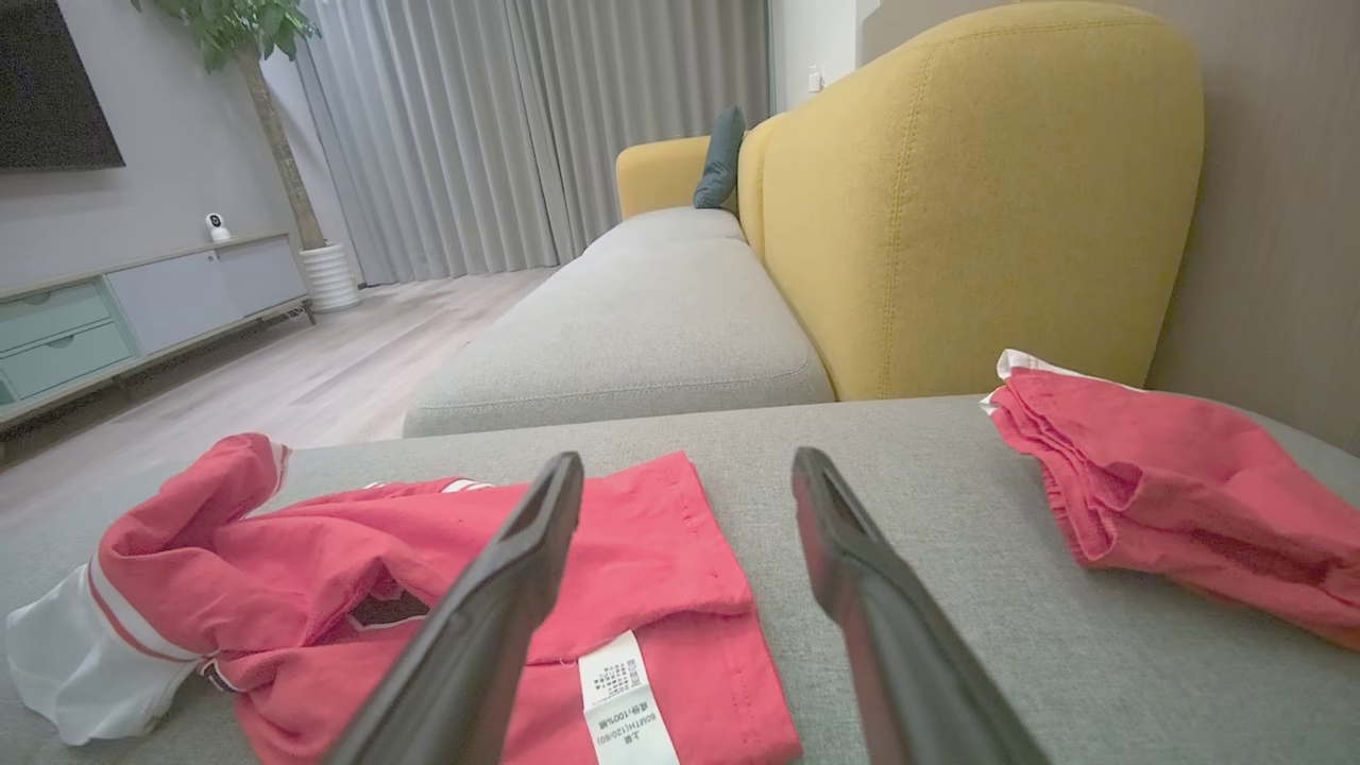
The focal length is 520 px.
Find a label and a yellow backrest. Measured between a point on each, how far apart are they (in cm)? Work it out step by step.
Label: at (626, 695), depth: about 19.0 cm
Yellow backrest: at (957, 190), depth: about 46.7 cm
Gap in the image plane: about 41.1 cm
Depth gap = 46.7 - 19.0 = 27.7 cm
Distance = sqrt(gap in the image plane^2 + depth gap^2) = sqrt(41.1^2 + 27.7^2) = 49.6 cm
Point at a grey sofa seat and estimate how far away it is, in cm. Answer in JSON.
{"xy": [648, 318], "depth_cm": 76.8}
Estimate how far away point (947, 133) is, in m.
0.45
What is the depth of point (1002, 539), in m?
0.26
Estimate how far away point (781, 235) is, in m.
1.10
